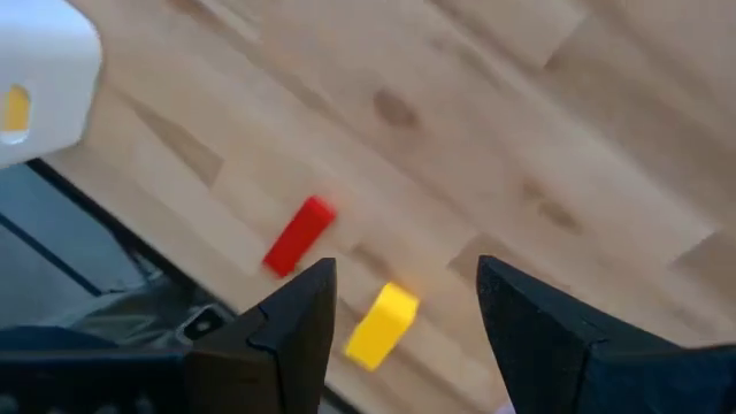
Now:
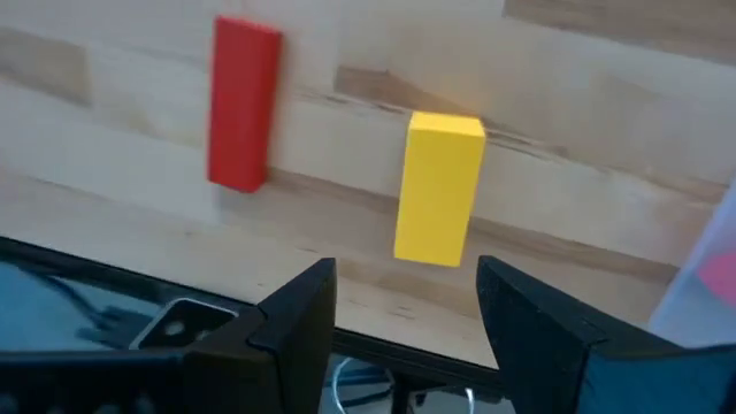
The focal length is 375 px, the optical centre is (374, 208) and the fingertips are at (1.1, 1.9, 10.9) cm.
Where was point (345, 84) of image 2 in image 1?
[358, 253]
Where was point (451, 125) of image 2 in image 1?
[398, 308]
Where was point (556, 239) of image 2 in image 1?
[429, 370]
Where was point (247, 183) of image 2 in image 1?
[284, 274]
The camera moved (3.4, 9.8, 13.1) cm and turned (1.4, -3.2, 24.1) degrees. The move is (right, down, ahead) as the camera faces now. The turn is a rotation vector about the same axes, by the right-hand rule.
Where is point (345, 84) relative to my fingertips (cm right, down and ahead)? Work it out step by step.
In image 1: (358, 253)
Lens distortion: small
With the camera's turn undone = (358, 253) rotated by (-1.4, 3.2, -24.1) degrees = (400, 260)
Disparity in y = 260 - 84 = 176 px
Pixels from centre = 260 - 208 = 52 px
Depth = (focal length · move down - pixels from centre · move ahead) / disparity = (375 · 9.8 - 52 · 13.1) / 176 = (3675 - 681.2) / 176 = 2993.8 / 176 = 17.0 cm
Right of the camera = (x - centre x) · depth / focal length = (345 - 374) · 17.0 / 375 = -1.3 cm
Down from the camera = (y - centre y) · depth / focal length = (84 - 208) · 17.0 / 375 = -5.6 cm
From the fingertips = (right, down, depth) - fingertips = (-1.3, -5.6, 17.0) - (1.1, 1.9, 10.9) = (-2.4, -7.5, 6.1) cm
Would closing now pinch that exact spot? no
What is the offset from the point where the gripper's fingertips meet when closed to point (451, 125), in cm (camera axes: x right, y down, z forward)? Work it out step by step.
In image 1: (398, 308)
Lens distortion: small
With the camera's turn undone = (398, 308) rotated by (-1.4, 3.2, -24.1) degrees = (460, 295)
Disparity in y = 295 - 125 = 170 px
Pixels from centre = 295 - 208 = 87 px
Depth = (focal length · move down - pixels from centre · move ahead) / disparity = (375 · 9.8 - 87 · 13.1) / 170 = (3675 - 1139.7) / 170 = 2535.3 / 170 = 14.9 cm
Right of the camera = (x - centre x) · depth / focal length = (451 - 374) · 14.9 / 375 = 3.1 cm
Down from the camera = (y - centre y) · depth / focal length = (125 - 208) · 14.9 / 375 = -3.3 cm
From the fingertips = (right, down, depth) - fingertips = (3.1, -3.3, 14.9) - (1.1, 1.9, 10.9) = (2.0, -5.2, 4.0) cm
Would closing now pinch that exact spot? no
